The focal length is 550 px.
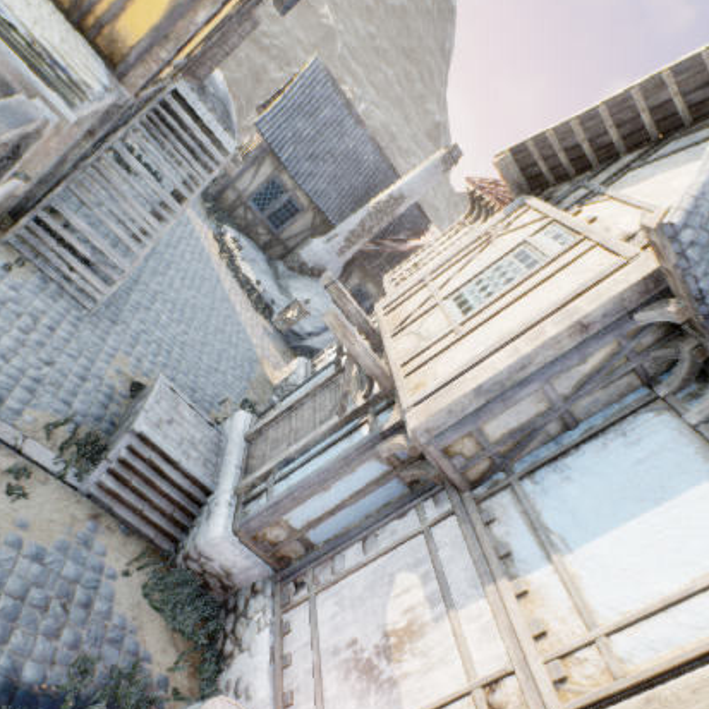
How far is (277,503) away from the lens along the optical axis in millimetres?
7207

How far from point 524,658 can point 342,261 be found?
57.7 feet

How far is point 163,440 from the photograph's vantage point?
785cm

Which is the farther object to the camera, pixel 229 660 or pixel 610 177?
pixel 610 177

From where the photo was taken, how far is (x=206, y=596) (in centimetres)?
729

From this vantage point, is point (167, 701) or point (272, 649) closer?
point (167, 701)

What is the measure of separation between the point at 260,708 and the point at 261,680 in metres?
0.32

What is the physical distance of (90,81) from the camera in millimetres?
7219

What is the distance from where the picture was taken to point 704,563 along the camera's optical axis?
449 cm

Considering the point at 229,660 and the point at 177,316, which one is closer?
the point at 229,660

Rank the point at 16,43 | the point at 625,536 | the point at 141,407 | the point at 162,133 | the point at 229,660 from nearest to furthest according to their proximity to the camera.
the point at 625,536 < the point at 16,43 < the point at 229,660 < the point at 141,407 < the point at 162,133

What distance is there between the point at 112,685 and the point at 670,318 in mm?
6921

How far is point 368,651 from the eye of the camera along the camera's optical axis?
5.81m

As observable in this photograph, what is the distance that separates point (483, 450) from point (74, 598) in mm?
4944

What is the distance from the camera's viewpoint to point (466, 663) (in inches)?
198

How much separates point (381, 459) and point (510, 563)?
6.88 feet

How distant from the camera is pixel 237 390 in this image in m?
12.8

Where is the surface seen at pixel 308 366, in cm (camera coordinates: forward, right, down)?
(1473, -126, 39)

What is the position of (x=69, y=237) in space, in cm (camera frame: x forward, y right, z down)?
(966, -499, -199)

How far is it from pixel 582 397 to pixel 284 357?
38.9ft

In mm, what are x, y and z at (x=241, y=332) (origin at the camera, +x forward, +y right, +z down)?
(15262, -3163, -548)

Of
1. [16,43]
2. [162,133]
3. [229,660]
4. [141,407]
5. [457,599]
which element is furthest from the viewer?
[162,133]

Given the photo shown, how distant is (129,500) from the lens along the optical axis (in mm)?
7214
